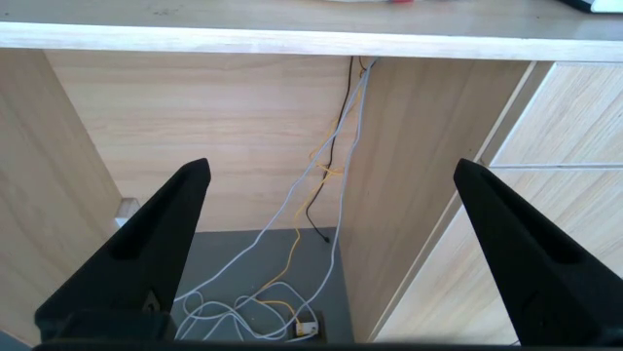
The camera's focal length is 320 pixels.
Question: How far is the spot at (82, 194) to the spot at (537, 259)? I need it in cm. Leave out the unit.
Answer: 98.2

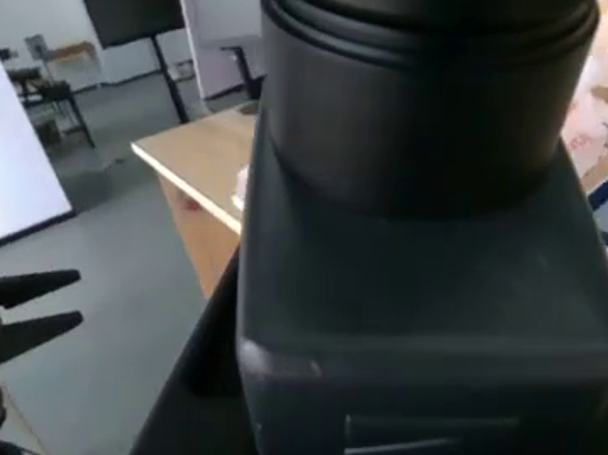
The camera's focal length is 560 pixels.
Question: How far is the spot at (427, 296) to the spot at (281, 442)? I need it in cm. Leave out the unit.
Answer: 2.3

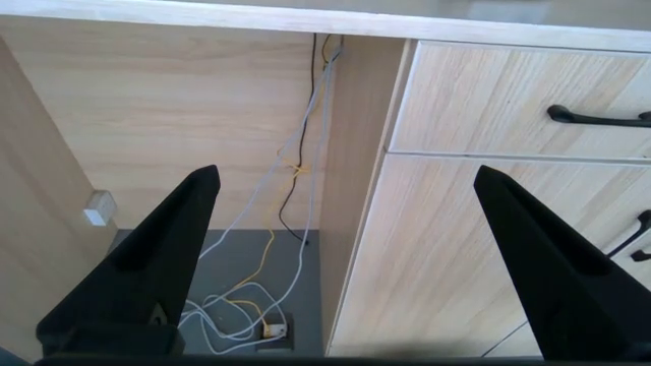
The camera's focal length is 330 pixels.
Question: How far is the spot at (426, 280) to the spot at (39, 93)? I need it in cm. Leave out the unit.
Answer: 97.9

